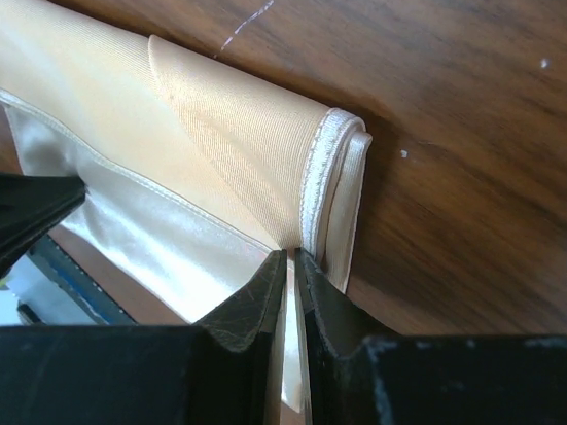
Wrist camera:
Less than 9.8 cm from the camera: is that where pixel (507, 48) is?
yes
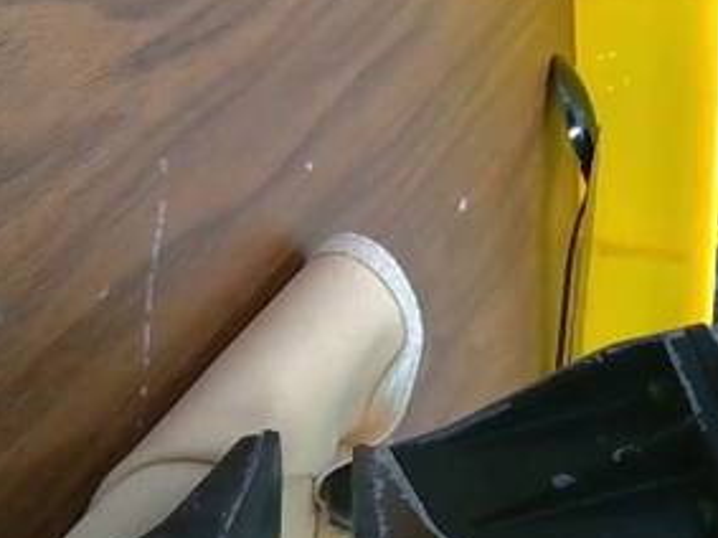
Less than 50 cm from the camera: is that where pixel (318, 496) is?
yes
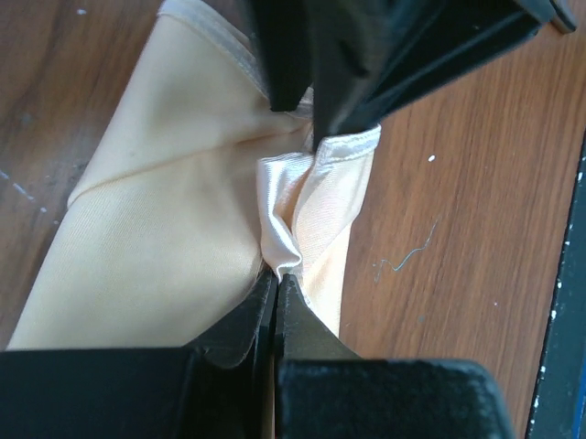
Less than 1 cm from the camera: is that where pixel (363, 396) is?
no
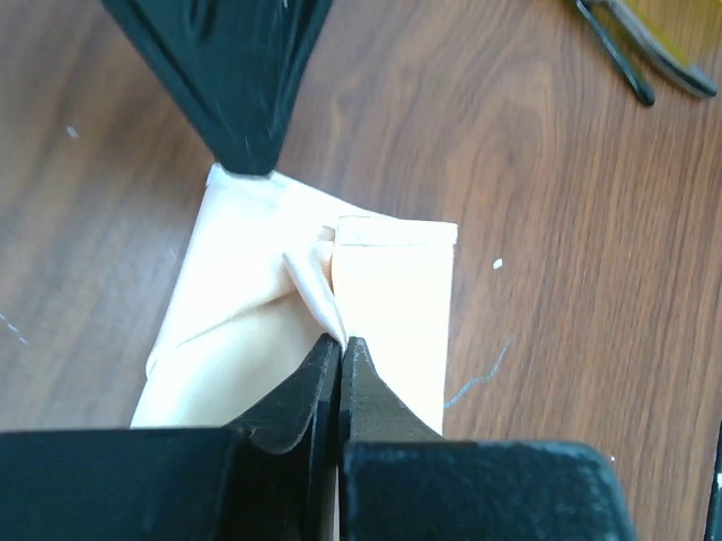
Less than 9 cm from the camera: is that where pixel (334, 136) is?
no
